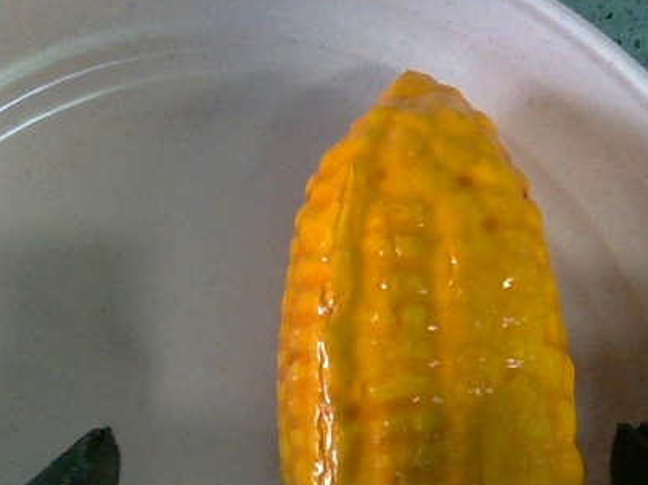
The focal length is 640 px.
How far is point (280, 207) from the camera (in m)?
0.122
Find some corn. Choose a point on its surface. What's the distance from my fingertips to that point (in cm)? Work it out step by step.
Where the fingertips would meet: pixel (343, 442), depth: about 10.0 cm
Corn: pixel (430, 387), depth: about 8.0 cm
Forward = object depth - fingertip depth = 8.0 - 10.0 = -2.0 cm
Right of the fingertips: about 0.9 cm
Down from the fingertips: about -1.1 cm
Total distance = sqrt(forward^2 + right^2 + down^2) = sqrt((-2.0)^2 + 0.9^2 + (-1.1)^2) = 2.5 cm
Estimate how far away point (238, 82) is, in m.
0.124
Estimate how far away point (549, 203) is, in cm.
11.1
